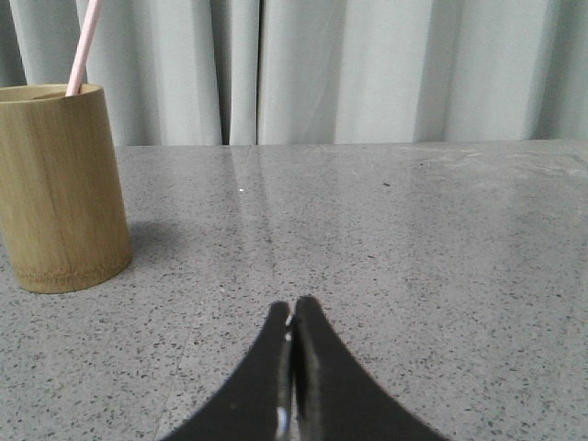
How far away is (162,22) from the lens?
0.629 meters

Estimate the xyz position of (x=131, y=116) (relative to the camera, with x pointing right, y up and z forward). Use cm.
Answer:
(-24.2, 14.2, 69.0)

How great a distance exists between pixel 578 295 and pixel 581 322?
0.108ft

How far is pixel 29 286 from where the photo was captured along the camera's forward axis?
307mm

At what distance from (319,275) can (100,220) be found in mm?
155

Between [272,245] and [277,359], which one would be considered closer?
[277,359]

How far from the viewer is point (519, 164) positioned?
22.37 inches

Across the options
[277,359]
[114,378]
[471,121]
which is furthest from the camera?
[471,121]

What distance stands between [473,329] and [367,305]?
0.207 feet

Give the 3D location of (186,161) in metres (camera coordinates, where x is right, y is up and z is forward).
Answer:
(-0.140, 0.065, 0.604)

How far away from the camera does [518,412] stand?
21.1 cm

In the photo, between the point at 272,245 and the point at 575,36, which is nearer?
the point at 272,245

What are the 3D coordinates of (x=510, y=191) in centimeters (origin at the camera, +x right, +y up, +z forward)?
(23.2, 1.9, 48.2)

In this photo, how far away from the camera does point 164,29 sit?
631 millimetres

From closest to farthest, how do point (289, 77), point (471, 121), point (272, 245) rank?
point (272, 245) → point (289, 77) → point (471, 121)

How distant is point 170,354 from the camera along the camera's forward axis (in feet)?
0.824

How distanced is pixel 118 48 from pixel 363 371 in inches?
26.64

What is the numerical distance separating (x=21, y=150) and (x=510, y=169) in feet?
1.677

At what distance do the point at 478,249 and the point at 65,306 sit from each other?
0.302 metres

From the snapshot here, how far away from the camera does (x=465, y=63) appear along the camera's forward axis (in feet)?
2.204

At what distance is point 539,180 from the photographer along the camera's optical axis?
1.681 feet

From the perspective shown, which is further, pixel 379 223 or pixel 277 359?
pixel 379 223

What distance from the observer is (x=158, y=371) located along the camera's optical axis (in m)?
0.238
